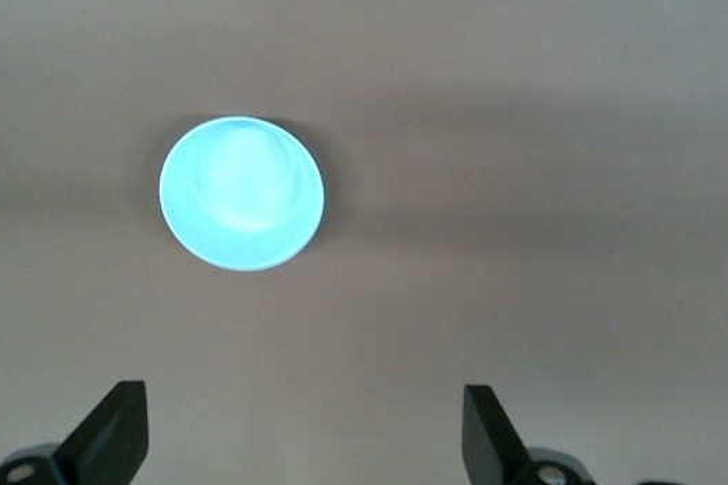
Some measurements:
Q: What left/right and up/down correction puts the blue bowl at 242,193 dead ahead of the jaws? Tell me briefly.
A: Move 7.1 cm left and 3.3 cm up.
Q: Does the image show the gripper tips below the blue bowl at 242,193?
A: Yes.
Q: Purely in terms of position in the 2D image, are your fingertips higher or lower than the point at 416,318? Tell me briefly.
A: In the 2D image, the fingertips appear lower than the point at 416,318.
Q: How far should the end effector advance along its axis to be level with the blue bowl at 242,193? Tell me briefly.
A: 28.3 cm in the pointing direction.
